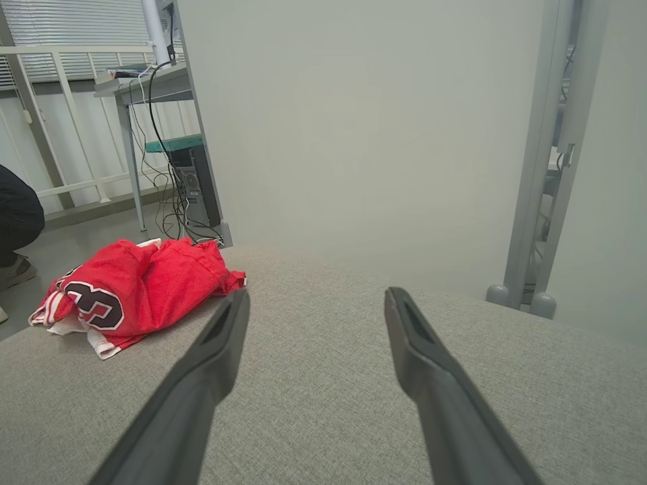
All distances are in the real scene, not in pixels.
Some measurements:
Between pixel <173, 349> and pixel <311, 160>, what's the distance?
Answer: ~606 mm
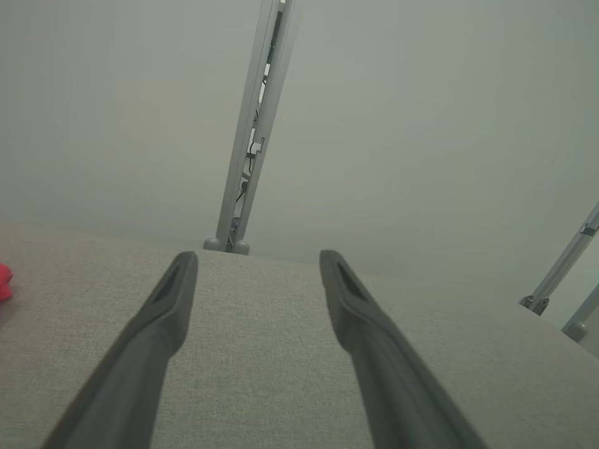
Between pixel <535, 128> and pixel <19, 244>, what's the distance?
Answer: ~1070 mm
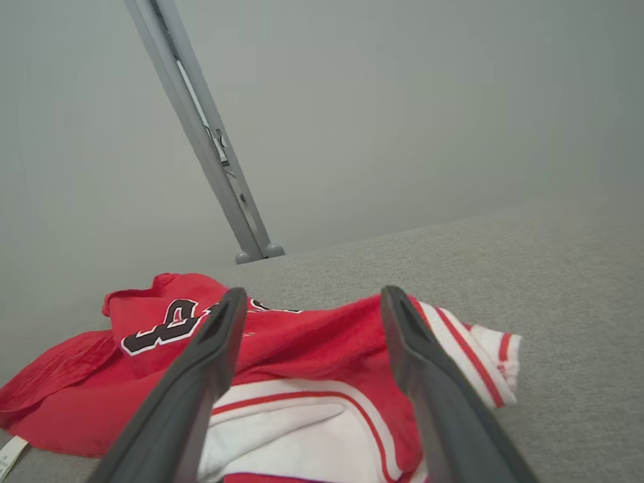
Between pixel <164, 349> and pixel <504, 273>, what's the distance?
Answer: ~277 mm
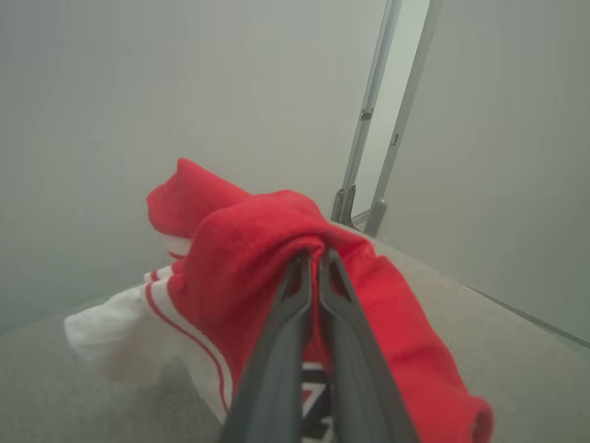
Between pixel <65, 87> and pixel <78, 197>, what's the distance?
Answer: ~171 mm
